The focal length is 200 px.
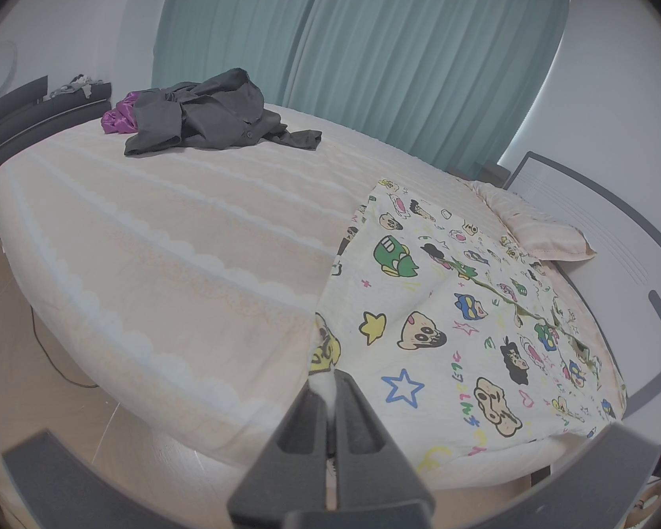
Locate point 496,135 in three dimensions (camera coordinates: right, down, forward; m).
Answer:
(1.335, -1.045, 1.191)

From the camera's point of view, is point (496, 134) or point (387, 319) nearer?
point (387, 319)

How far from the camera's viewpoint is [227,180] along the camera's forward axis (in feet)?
0.794

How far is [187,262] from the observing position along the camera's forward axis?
0.137m

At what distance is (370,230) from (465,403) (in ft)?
0.597

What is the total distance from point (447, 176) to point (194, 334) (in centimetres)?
129.3

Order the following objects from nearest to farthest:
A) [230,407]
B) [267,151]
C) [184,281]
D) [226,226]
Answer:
[230,407], [184,281], [226,226], [267,151]

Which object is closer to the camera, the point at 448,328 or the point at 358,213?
the point at 448,328

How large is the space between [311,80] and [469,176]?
148.4 cm

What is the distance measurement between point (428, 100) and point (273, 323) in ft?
5.762

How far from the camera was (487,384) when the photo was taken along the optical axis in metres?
0.122

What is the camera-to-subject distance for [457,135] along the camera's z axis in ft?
4.192

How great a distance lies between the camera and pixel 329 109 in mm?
1308

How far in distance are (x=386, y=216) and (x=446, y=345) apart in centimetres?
18.4

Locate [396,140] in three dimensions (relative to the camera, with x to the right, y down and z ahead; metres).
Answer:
(0.505, -0.953, 1.382)

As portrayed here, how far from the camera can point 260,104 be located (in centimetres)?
37.6

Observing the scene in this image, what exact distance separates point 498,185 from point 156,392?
184.2 cm

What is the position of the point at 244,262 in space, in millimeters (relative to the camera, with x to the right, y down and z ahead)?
(-69, -2, 156)

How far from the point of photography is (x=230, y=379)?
0.098m

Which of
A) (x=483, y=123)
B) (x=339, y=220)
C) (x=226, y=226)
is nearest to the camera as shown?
(x=226, y=226)

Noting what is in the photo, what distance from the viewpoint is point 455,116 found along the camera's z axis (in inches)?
46.32

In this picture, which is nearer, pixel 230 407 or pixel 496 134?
pixel 230 407

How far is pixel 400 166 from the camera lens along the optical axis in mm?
676
